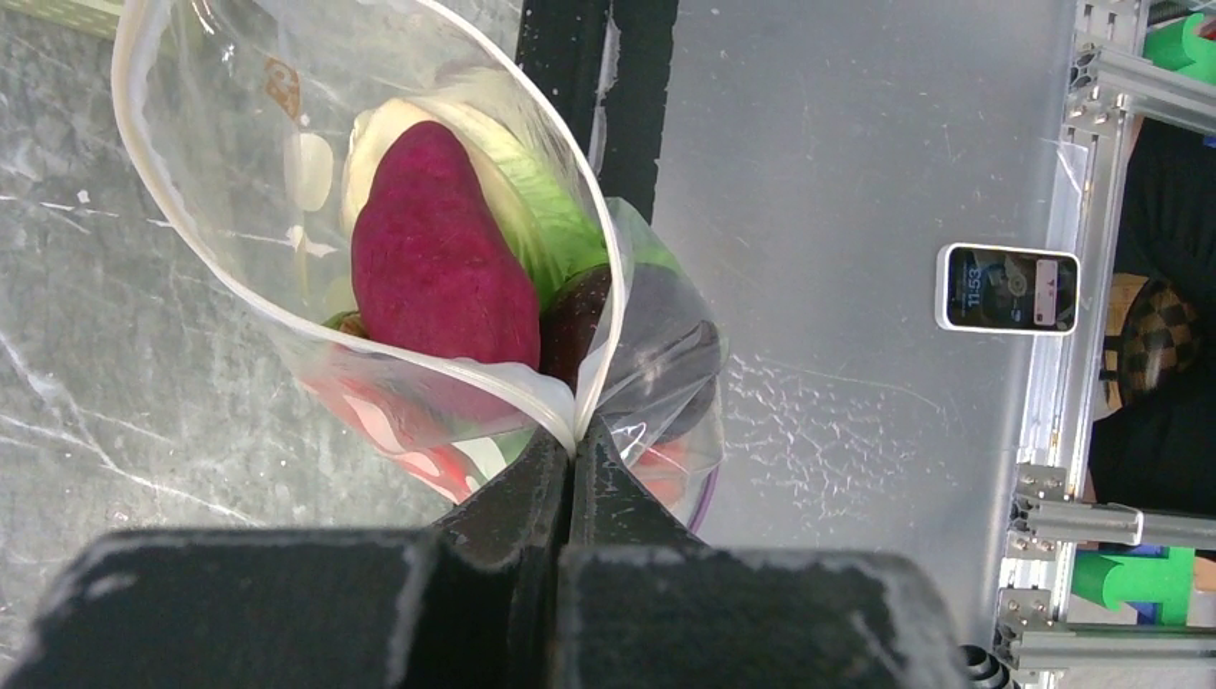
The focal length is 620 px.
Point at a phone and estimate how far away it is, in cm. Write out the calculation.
Pixel: (1007, 286)
Edges: (1004, 332), (1010, 247)
Size in the image = sqrt((1010 - 1004)^2 + (332 - 247)^2) = 85 px
Actual size ≈ 7.6 cm
Distance = focal length * actual size / size in the image = 620 * 7.6 / 85 = 55.4 cm
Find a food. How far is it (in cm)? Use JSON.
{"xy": [445, 294], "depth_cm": 16.5}
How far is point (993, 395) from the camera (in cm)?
56.6
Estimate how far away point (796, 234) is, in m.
0.51
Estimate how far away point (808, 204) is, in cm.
51.1
